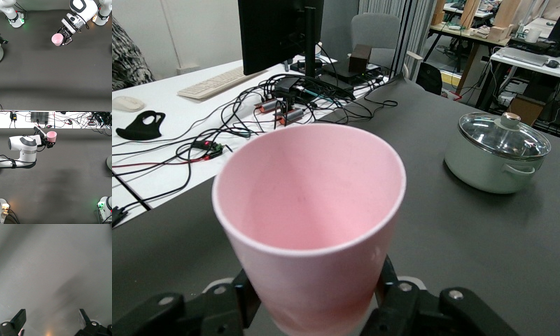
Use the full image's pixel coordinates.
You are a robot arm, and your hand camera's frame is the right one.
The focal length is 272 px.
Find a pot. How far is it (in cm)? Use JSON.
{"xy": [497, 154], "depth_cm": 65.9}
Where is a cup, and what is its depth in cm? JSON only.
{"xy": [312, 224], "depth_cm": 16.0}
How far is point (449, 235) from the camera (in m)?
0.63
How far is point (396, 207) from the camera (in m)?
0.09
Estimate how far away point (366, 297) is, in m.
0.11
